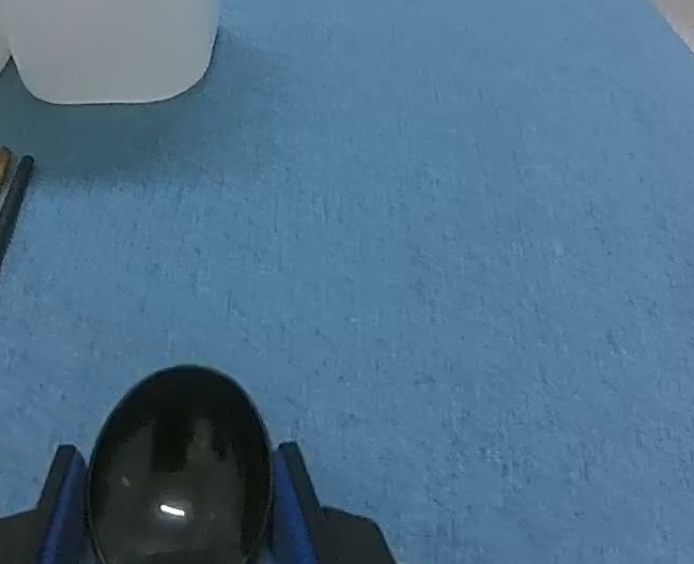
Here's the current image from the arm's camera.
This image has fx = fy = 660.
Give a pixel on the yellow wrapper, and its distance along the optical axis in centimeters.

No yellow wrapper in view, so I can't say.

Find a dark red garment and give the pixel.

I can't answer that: there isn't a dark red garment in the photo.

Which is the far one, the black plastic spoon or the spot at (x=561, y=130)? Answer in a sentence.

Checking the black plastic spoon against the spot at (x=561, y=130), the farther from the camera turns out to be the spot at (x=561, y=130).

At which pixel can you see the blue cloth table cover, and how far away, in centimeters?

(x=498, y=246), 16.1 centimeters

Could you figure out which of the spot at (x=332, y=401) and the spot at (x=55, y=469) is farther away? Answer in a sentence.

Comparing how far the spot at (x=332, y=401) and the spot at (x=55, y=469) are from the camera, the farther is the spot at (x=332, y=401).

